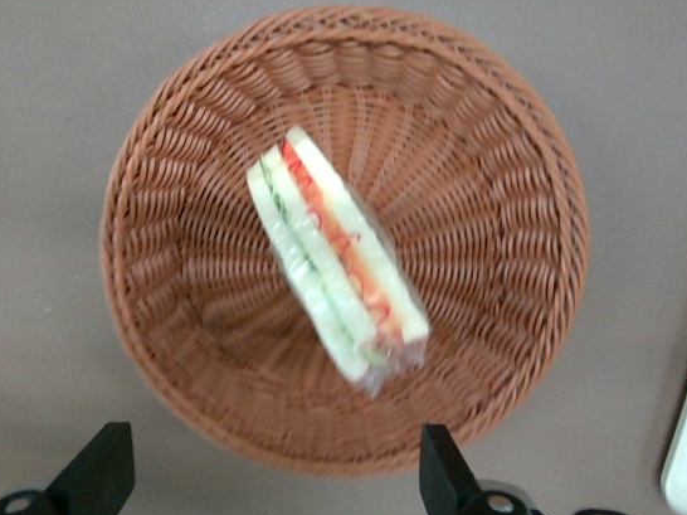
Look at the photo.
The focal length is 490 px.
How much more forward travel do the fingers need to be level with the round reddish-brown woven wicker basket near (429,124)?
Answer: 16.7 cm
Relative to where the hand is now, is the round reddish-brown woven wicker basket left or right?
Answer: right
image from the wrist: is it up or down to get on the round reddish-brown woven wicker basket
Answer: up
